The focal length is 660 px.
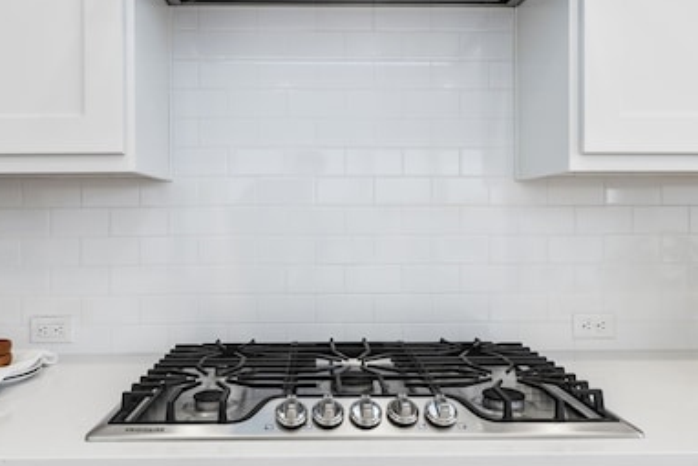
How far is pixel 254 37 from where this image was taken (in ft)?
5.79

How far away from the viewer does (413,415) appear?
1.15 meters

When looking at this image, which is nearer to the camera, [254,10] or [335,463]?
[335,463]

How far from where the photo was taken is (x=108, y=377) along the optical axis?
1.53 m

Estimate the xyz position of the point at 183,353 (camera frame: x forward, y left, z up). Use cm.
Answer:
(162, 41, -30)

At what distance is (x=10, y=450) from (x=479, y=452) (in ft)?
2.48

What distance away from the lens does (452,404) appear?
3.89 ft

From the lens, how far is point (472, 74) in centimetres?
180

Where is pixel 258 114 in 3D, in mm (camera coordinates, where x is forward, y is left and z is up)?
(1774, 245, 320)

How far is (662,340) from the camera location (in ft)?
6.01

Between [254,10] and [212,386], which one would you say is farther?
[254,10]

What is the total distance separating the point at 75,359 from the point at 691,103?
160cm

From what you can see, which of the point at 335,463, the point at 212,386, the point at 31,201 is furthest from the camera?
the point at 31,201

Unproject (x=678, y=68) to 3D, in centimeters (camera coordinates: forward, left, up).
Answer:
(144, -70, 35)

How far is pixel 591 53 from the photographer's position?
4.70 feet

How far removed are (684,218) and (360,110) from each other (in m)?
0.92

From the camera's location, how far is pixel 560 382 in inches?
53.2

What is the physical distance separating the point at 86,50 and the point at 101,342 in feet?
2.59

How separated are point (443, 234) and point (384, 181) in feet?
0.70

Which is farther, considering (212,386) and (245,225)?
(245,225)

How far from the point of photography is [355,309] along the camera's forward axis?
1.79 m

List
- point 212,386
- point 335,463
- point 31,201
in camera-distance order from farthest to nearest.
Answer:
1. point 31,201
2. point 212,386
3. point 335,463

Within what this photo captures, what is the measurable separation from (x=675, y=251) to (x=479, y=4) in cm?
85
